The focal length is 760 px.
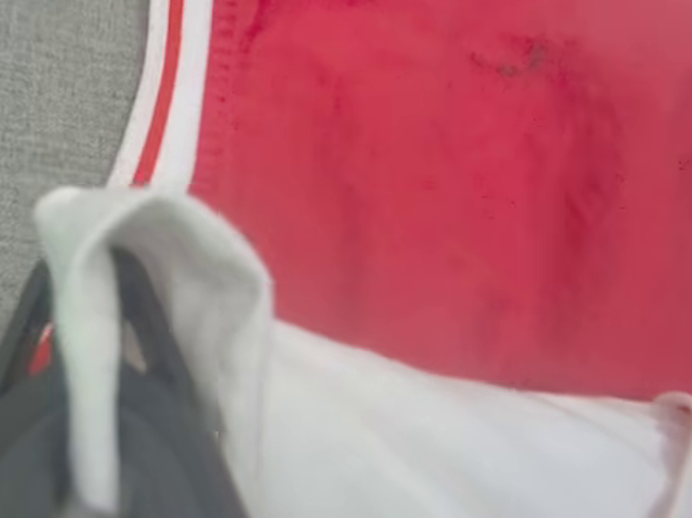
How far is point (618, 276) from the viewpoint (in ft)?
0.646

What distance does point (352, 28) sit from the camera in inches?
7.41

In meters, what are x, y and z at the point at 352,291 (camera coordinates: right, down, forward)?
(0.001, 0.006, 0.161)

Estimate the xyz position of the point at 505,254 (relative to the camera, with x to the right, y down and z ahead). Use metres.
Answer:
(0.033, -0.001, 0.185)

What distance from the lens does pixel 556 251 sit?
194 millimetres

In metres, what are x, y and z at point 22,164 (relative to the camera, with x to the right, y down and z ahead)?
(-0.062, -0.019, 0.139)

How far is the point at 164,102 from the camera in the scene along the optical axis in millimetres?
157

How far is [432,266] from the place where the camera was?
6.75 inches

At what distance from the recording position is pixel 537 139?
0.678ft

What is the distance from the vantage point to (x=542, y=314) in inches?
7.25

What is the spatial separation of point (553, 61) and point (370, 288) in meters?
0.094

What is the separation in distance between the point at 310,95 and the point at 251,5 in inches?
1.02

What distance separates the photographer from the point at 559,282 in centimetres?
19.1

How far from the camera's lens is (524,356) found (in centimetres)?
17.6
